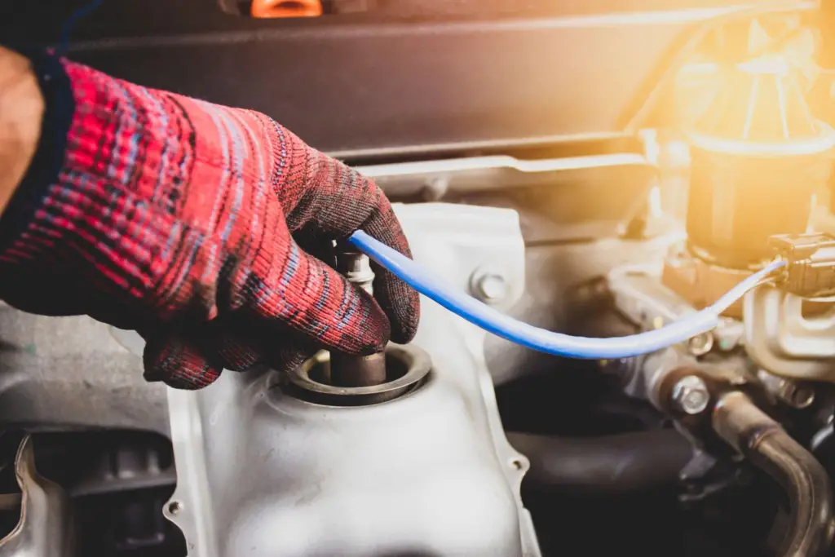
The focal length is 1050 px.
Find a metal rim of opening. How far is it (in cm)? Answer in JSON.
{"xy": [361, 394], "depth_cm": 52.9}
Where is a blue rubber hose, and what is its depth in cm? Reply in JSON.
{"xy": [550, 338], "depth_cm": 48.2}
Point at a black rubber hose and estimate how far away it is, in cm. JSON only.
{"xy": [603, 461], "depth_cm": 66.5}
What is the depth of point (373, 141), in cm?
65.2
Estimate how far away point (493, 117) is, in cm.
65.8
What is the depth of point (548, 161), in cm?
67.5
